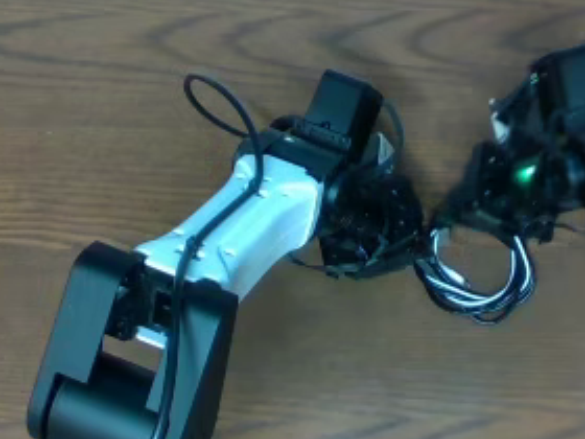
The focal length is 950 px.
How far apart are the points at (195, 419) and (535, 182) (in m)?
0.41
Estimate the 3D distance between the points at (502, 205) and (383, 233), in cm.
10.8
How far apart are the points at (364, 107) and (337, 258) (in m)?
0.15
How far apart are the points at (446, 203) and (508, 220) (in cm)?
9.5
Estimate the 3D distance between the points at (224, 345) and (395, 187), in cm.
36.1
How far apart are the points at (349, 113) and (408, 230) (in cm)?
12.7
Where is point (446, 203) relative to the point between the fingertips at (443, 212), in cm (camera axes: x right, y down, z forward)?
0.1, -0.7, -1.0
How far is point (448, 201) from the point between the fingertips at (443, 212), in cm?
1.6
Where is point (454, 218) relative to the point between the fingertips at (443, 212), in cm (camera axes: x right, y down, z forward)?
0.6, 0.9, -3.4
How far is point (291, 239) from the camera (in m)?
0.67
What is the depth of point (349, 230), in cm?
80.9
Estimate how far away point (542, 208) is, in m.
0.82
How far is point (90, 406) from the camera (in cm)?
53.0
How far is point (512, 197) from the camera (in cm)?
82.9
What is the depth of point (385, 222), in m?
0.83
